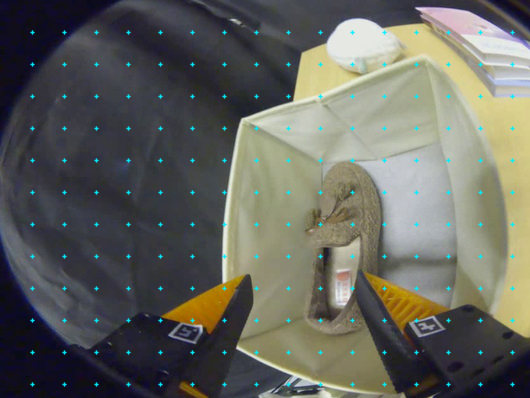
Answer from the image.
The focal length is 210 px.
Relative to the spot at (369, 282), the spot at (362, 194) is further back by 4.7 inches.
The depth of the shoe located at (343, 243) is 9.0 inches.
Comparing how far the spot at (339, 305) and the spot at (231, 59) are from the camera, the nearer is the spot at (339, 305).
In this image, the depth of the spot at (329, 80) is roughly 14.9 inches.
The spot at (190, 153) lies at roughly 17.1 inches from the camera.
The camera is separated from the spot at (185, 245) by 17.1 inches.
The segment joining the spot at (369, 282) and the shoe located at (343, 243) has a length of 4.6 inches.
